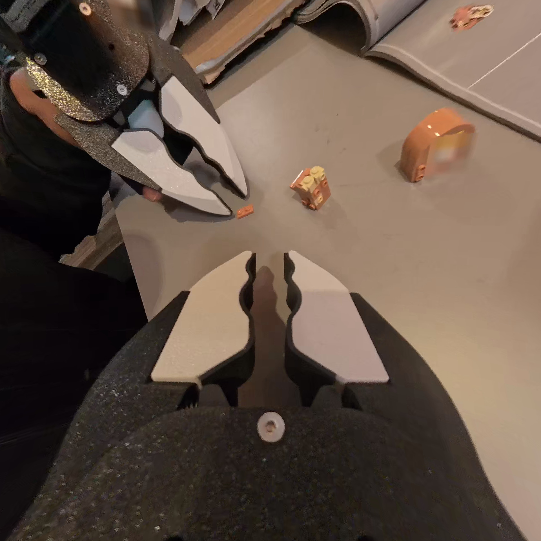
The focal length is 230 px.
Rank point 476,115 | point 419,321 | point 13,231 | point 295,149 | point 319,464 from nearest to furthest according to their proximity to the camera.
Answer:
point 319,464
point 419,321
point 476,115
point 295,149
point 13,231

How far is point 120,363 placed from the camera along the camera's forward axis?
2.59 inches

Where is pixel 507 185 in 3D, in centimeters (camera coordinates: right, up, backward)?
(13.5, 4.9, -13.0)

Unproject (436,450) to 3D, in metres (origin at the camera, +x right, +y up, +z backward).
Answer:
(0.036, -0.040, -0.050)

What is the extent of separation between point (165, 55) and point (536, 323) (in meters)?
0.268

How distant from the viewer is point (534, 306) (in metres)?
0.111

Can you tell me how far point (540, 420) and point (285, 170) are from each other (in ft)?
0.691

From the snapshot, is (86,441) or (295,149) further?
(295,149)

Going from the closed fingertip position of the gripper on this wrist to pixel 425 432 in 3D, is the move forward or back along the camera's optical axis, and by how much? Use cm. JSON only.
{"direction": "back", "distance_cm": 9.1}

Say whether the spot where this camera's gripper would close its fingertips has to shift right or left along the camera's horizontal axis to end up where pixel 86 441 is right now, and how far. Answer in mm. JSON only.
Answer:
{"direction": "left", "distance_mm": 40}

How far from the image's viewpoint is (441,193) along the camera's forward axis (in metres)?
0.143

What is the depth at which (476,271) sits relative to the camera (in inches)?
4.87

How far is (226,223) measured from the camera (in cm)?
20.9

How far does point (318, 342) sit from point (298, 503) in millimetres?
40

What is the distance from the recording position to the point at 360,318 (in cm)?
8.3

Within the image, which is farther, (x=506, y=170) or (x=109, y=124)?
(x=109, y=124)

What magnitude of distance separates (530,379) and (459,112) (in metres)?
0.164

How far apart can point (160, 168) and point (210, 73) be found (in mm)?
190

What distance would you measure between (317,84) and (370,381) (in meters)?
0.256

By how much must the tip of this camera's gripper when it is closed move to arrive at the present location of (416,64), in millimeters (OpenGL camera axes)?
(108, 143, -24)

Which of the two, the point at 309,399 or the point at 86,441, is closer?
the point at 86,441

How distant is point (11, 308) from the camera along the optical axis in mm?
149

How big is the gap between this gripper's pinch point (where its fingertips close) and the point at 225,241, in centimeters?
7.3

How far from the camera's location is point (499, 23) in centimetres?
15.5

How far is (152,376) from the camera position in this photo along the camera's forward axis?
0.206 feet

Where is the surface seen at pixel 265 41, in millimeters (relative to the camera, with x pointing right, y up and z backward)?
(-7, 272, -269)

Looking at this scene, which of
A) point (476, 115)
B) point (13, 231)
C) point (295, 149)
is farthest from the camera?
point (13, 231)
